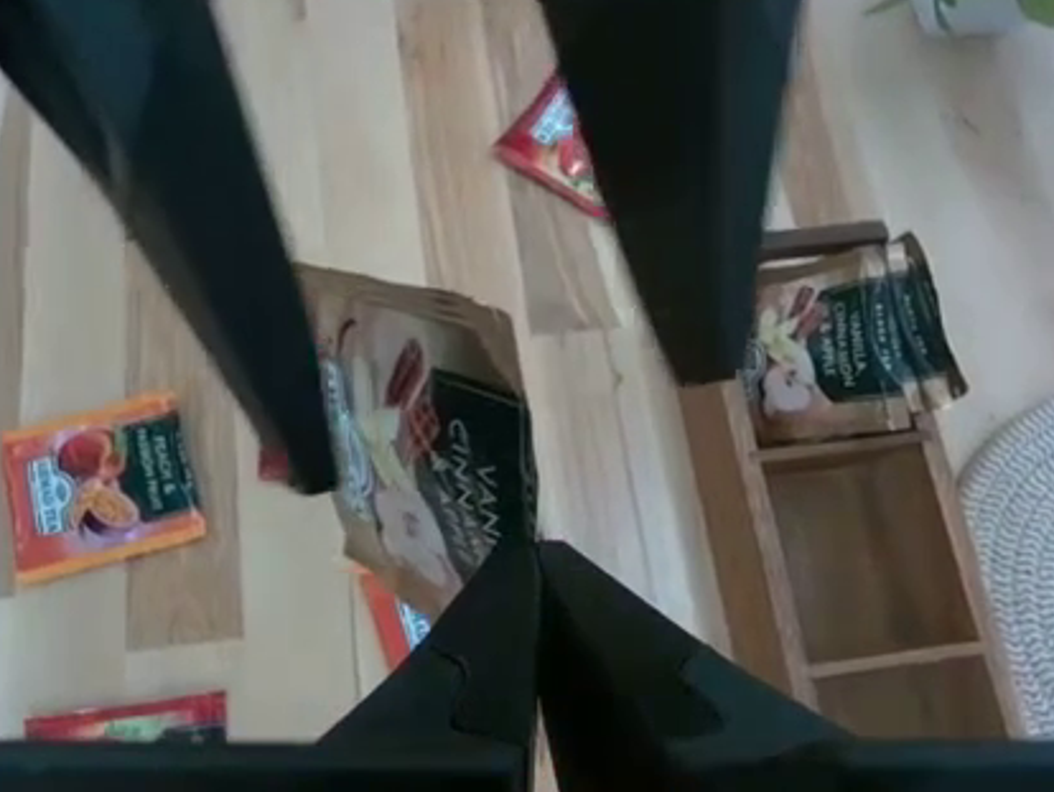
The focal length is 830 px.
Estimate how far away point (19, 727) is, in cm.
31.0
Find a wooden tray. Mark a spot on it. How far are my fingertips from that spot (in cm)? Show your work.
Where the fingertips would meet: pixel (531, 567), depth ≈ 10.9 cm
Wooden tray: pixel (854, 607), depth ≈ 32.7 cm
Ahead = object depth − fingertip depth = 32.7 − 10.9 = 21.8 cm
Right of the fingertips ≈ 15.0 cm
Down from the fingertips ≈ 5.3 cm
Straight-line distance = √(ahead² + right² + down²) = √(21.8² + 15.0² + 5.3²) = 27.0 cm
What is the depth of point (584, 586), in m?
0.089
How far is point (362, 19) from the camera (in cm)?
41.0
